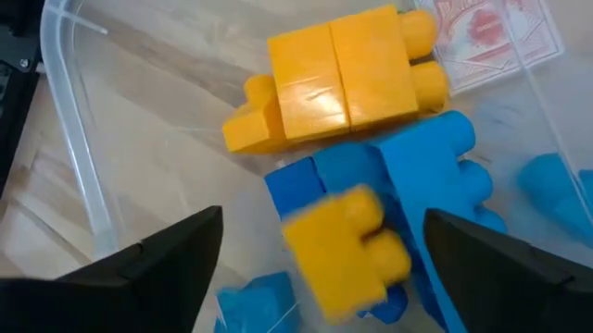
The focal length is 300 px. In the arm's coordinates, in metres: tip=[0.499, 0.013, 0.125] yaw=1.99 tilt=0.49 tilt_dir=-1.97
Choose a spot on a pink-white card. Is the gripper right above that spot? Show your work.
Pink-white card: pixel (474, 50)
Going straight down, the gripper lands at: (355, 199)
Error right in the picture ≈ 0.068 m
Error up in the picture ≈ 0.093 m
Picture right, in the arm's axes = (cos(yaw), sin(yaw)) = (cos(1.99), sin(1.99)) = (-0.407, 0.913)
Picture up, in the arm's axes = (-sin(yaw), cos(yaw)) = (-0.913, -0.407)
Move = error right × picture right + error up × picture up = 0.068 × (-0.407, 0.913) + 0.093 × (-0.913, -0.407) = (-0.113, 0.024) m
New position = tip + move = (0.499, 0.013) + (-0.113, 0.024) = (0.386, 0.037) m
Distance to move = √((-0.113)² + 0.024²) = 0.116 m
Lined up (within 0.02 m)? 0.116 ≥ 0.02, so no
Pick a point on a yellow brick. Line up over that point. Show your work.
Yellow brick: pixel (316, 119)
Going straight down, the gripper lands at: (355, 199)
Error right in the picture ≈ -0.021 m
Error up in the picture ≈ 0.046 m
Picture right, in the arm's axes = (cos(yaw), sin(yaw)) = (cos(1.99), sin(1.99)) = (-0.407, 0.913)
Picture up, in the arm's axes = (-sin(yaw), cos(yaw)) = (-0.913, -0.407)
Move = error right × picture right + error up × picture up = -0.021 × (-0.407, 0.913) + 0.046 × (-0.913, -0.407) = (-0.033, -0.038) m
New position = tip + move = (0.499, 0.013) + (-0.033, -0.038) = (0.466, -0.025) m
Distance to move = √((-0.033)² + (-0.038)²) = 0.050 m
Lined up already (within 0.02 m)? 0.050 ≥ 0.02, so no
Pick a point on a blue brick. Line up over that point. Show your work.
Blue brick: pixel (295, 188)
Going straight down, the gripper lands at: (355, 199)
Error right in the picture ≈ -0.048 m
Error up in the picture ≈ 0.003 m
Picture right, in the arm's axes = (cos(yaw), sin(yaw)) = (cos(1.99), sin(1.99)) = (-0.407, 0.913)
Picture up, in the arm's axes = (-sin(yaw), cos(yaw)) = (-0.913, -0.407)
Move = error right × picture right + error up × picture up = -0.048 × (-0.407, 0.913) + 0.003 × (-0.913, -0.407) = (0.017, -0.045) m
New position = tip + move = (0.499, 0.013) + (0.017, -0.045) = (0.516, -0.032) m
Distance to move = √(0.017² + (-0.045)²) = 0.048 m
Lined up already (within 0.02 m)? 0.048 ≥ 0.02, so no
